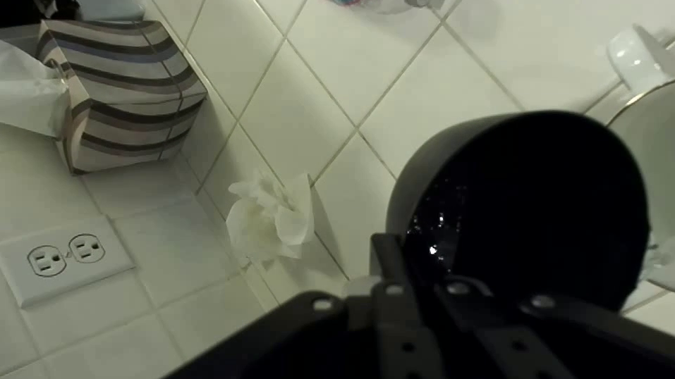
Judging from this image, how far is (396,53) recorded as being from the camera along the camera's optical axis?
0.403 meters

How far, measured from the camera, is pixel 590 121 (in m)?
0.166

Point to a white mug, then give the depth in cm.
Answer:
[673, 152], 22.5 cm

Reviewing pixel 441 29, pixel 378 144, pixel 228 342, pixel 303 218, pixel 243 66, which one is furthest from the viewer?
pixel 243 66

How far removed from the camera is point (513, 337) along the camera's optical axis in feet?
0.335

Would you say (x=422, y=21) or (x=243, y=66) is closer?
(x=422, y=21)

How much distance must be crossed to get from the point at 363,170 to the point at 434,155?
273 mm

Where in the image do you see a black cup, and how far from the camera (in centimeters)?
[548,194], 20.1 centimeters

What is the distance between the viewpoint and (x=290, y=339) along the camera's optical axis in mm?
106

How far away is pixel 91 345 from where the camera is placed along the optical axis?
45.6cm

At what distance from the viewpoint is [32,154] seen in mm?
531

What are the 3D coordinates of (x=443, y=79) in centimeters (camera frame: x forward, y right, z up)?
(38.3, 7.6, 7.9)

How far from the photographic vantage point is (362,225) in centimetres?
46.2

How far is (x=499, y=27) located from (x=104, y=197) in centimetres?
42.5

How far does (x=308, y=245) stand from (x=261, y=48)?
0.644ft

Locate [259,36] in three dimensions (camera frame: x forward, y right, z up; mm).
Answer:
(491, -74, 145)

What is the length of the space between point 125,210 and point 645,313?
1.577 ft

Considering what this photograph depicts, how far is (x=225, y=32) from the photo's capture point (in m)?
0.522

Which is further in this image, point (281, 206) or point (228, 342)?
point (281, 206)
